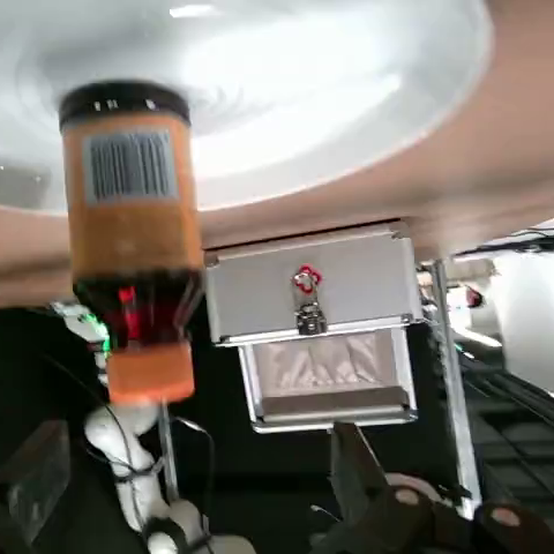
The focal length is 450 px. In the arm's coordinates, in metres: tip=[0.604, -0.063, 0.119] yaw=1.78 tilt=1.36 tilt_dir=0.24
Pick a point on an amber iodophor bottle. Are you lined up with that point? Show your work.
Amber iodophor bottle: pixel (136, 247)
Where the gripper would land if lowered vertically: (155, 115)
Offset right in the image ≈ -0.009 m
Offset up in the image ≈ 0.027 m (measured parallel to the ground, though from here the point appears below the landing spot)
Image right, in the arm's axes = (cos(yaw), sin(yaw)) = (cos(1.78), sin(1.78)) = (-0.208, 0.978)
Image up, in the arm's axes = (-sin(yaw), cos(yaw)) = (-0.978, -0.208)
Move = offset right × image right + offset up × image up = -0.009 × (-0.208, 0.978) + 0.027 × (-0.978, -0.208) = (-0.025, -0.014) m
Goal = tip + move = (0.604, -0.063) + (-0.025, -0.014) = (0.579, -0.077) m
Distance to move = √((-0.025)² + (-0.014)²) = 0.029 m
Lined up (within 0.02 m)? 0.029 ≥ 0.02, so no
